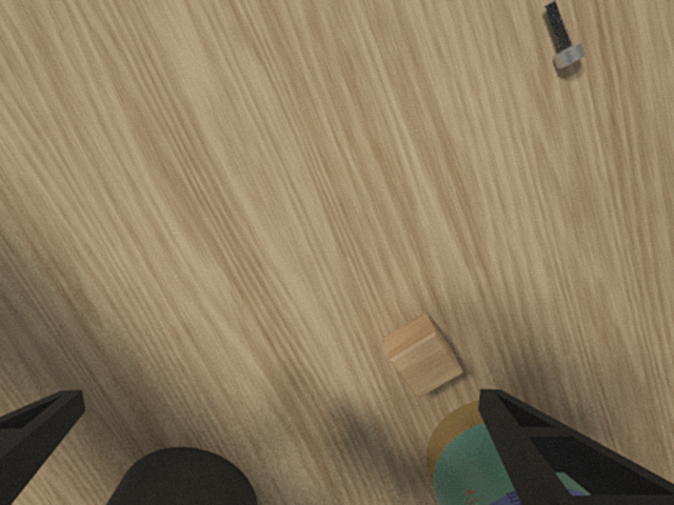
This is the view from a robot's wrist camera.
Between the spot at (460, 450) and the bolt near (563, 38), the one more in the foreground is the bolt near (563, 38).
The block near (421, 356) lies at roughly 16.6 cm from the camera.
The camera sees the spot at (612, 71) at a depth of 15.9 cm.
Seen from the camera, the spot at (19, 346) lies at a depth of 18.8 cm.
From the lens, the spot at (615, 301) is about 18.3 cm away.
